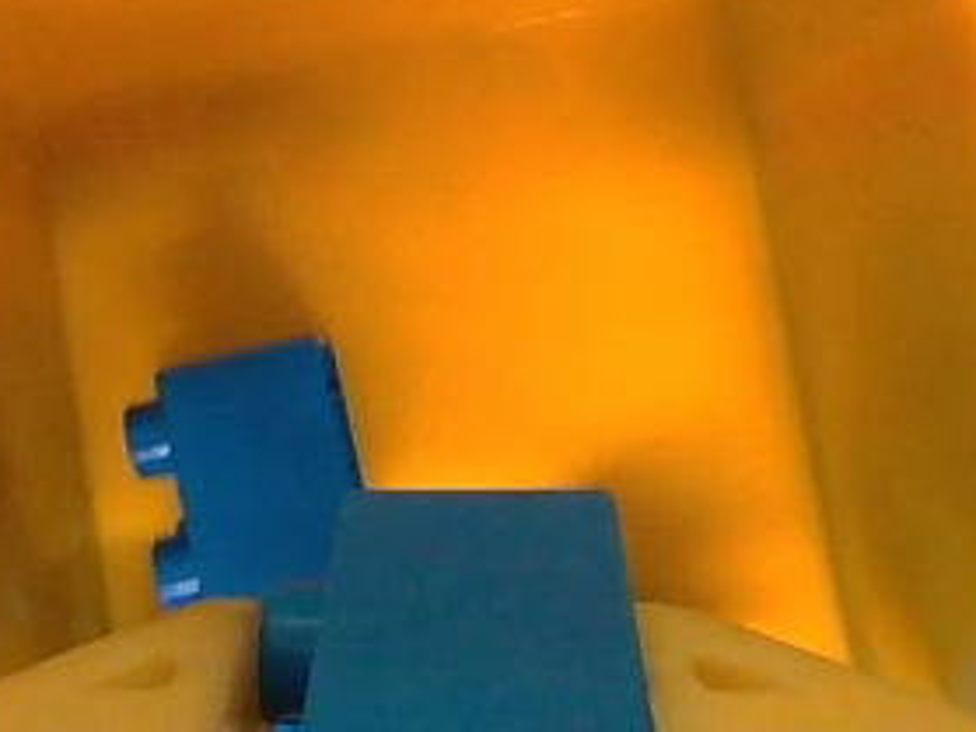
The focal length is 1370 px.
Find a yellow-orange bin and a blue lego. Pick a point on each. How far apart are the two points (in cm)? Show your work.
Yellow-orange bin: at (624, 75), depth ≈ 19.1 cm
Blue lego: at (250, 436), depth ≈ 15.5 cm
Difference across the image ≈ 6.5 cm
Depth difference = 19.1 - 15.5 = 3.6 cm
Straight-line distance = √(difference across the image² + depth difference²) = √(6.5² + 3.6²) = 7.4 cm
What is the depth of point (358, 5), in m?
0.161
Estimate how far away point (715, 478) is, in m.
0.186
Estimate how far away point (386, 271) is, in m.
0.189
